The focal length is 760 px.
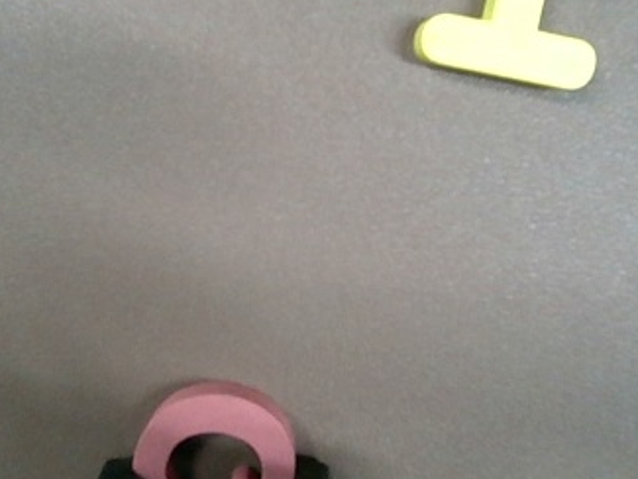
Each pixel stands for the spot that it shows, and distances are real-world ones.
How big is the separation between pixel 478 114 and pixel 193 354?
0.072m

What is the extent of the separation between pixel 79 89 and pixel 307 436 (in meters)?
0.082

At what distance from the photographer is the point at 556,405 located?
156 mm

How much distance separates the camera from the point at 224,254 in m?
0.147

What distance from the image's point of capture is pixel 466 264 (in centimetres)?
15.1

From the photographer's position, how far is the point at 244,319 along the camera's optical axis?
0.490ft

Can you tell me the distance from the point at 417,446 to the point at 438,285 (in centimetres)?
3.3

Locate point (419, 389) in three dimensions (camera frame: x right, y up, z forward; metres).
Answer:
(0.020, -0.030, 0.154)

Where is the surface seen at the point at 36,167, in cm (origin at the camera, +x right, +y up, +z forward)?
(-5.4, 1.4, 14.3)

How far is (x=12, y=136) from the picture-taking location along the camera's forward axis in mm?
141

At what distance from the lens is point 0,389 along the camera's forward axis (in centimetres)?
14.8

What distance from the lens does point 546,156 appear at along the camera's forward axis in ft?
0.488

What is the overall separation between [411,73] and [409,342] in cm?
5.2

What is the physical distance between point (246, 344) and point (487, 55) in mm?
71

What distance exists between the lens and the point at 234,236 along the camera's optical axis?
0.147 meters

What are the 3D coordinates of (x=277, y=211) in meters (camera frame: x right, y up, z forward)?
(-0.008, 0.005, 0.147)

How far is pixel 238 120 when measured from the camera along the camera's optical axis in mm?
144

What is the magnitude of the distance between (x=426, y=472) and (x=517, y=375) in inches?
1.05
